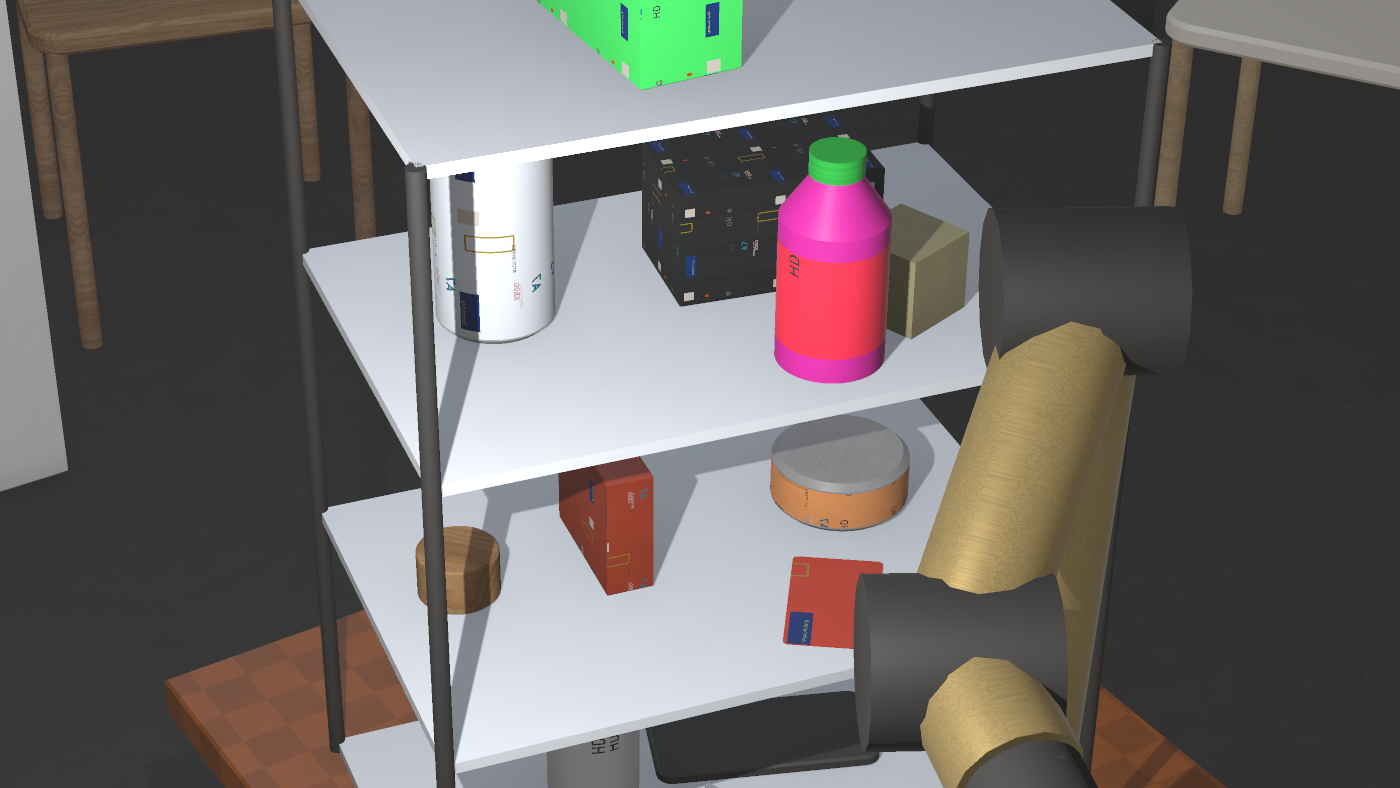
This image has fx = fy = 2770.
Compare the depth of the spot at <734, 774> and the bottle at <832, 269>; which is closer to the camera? bottle at <832, 269>
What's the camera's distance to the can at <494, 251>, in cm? 148
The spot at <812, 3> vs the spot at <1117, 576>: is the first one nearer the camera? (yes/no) Yes.
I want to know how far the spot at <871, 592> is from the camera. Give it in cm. 120
